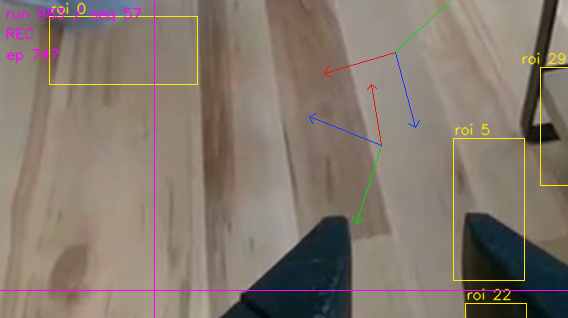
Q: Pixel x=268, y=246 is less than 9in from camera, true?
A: nope
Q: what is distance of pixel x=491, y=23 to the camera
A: 15.4in
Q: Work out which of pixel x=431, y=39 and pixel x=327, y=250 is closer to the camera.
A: pixel x=327, y=250
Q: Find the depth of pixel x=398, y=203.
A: 12.6in
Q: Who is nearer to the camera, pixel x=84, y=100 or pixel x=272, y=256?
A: pixel x=272, y=256
